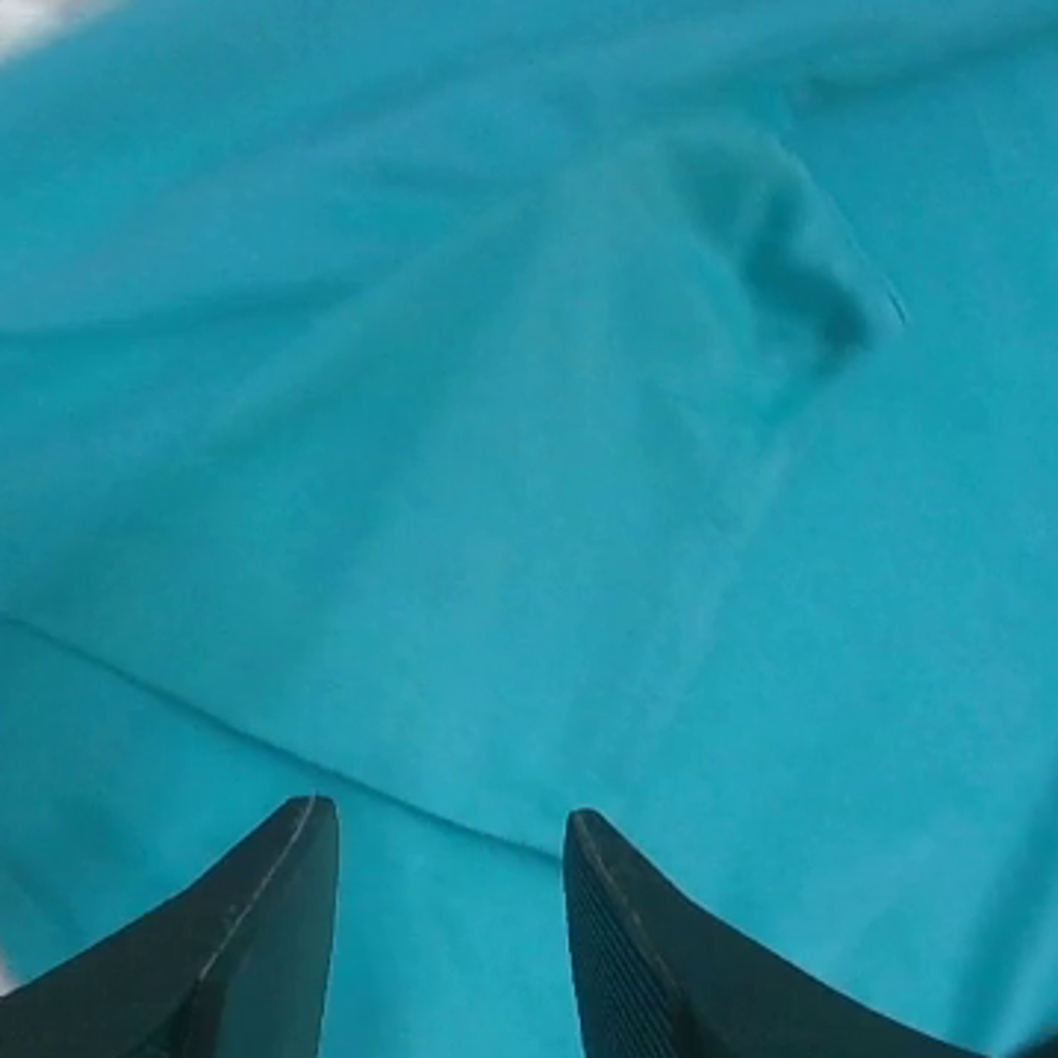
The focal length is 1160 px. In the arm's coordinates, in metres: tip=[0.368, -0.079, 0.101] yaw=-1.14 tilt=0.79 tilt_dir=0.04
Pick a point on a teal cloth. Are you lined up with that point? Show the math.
Teal cloth: at (811, 419)
Going straight down, the gripper lands at: (298, 719)
Gap right in the picture ≈ 0.114 m
Gap up in the picture ≈ 0.059 m
Picture right, in the arm's axes = (cos(yaw), sin(yaw)) = (cos(-1.14), sin(-1.14)) = (0.418, -0.909)
Picture up, in the arm's axes = (-sin(yaw), cos(yaw)) = (0.909, 0.418)
Move = gap right × picture right + gap up × picture up = 0.114 × (0.418, -0.909) + 0.059 × (0.909, 0.418) = (0.101, -0.079) m
New position = tip + move = (0.368, -0.079) + (0.101, -0.079) = (0.469, -0.158) m
Distance to move = √(0.101² + (-0.079)²) = 0.128 m
Lined up (within 0.02 m)? 0.128 ≥ 0.02, so no
